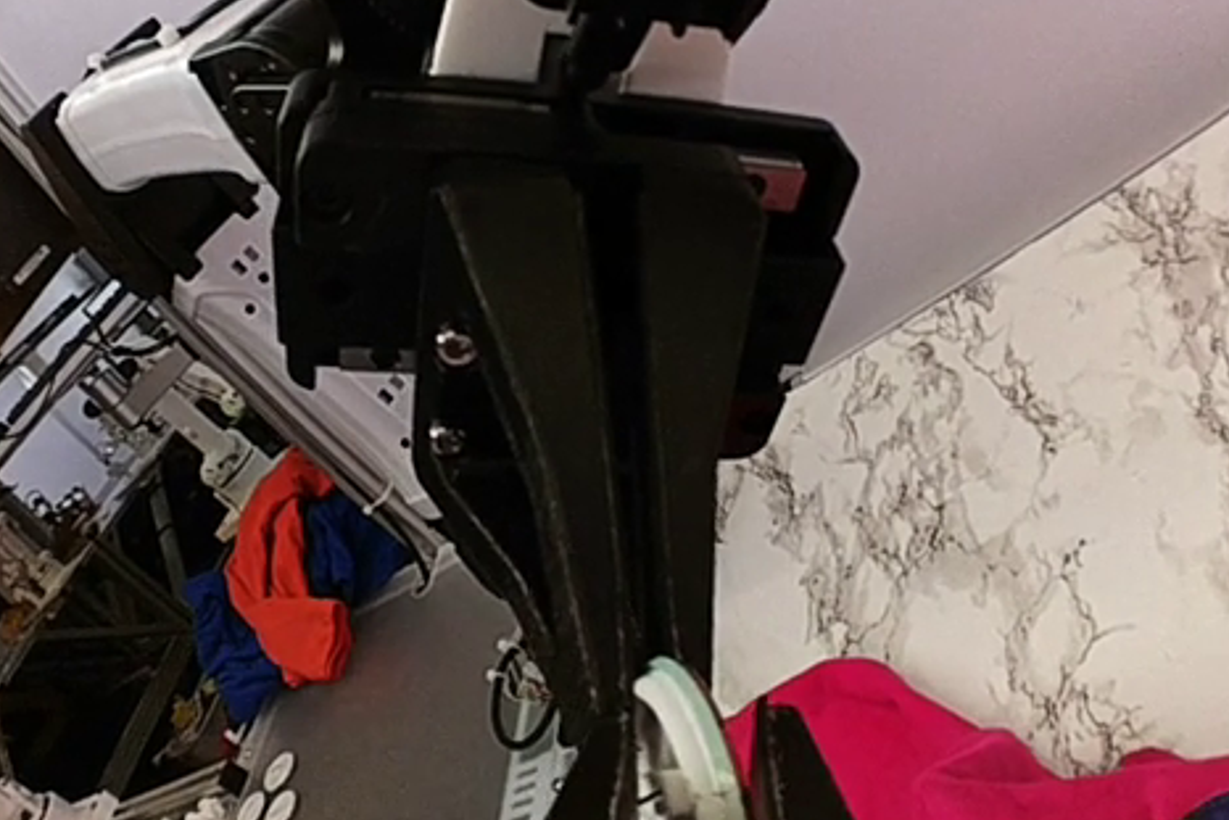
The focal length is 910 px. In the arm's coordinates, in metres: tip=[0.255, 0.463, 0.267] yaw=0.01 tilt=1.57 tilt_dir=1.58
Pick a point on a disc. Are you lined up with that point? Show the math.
Disc: at (702, 802)
Going straight down, the gripper lands at: (682, 754)
Offset right in the image ≈ 0.006 m
Offset up in the image ≈ -0.012 m
Image right, in the arm's axes = (cos(yaw), sin(yaw)) = (cos(0.01), sin(0.01)) = (1.000, 0.010)
Image up, in the arm's axes = (-sin(yaw), cos(yaw)) = (-0.010, 1.000)
Move = offset right × image right + offset up × image up = 0.006 × (1.000, 0.010) + (-0.012) × (-0.010, 1.000) = (0.006, -0.012) m
Target = tip + move = (0.255, 0.463) + (0.006, -0.012) = (0.261, 0.451) m
Distance to move = √(0.006² + (-0.012)²) = 0.013 m
Lined up (within 0.02 m)? 0.013 < 0.02, so yes
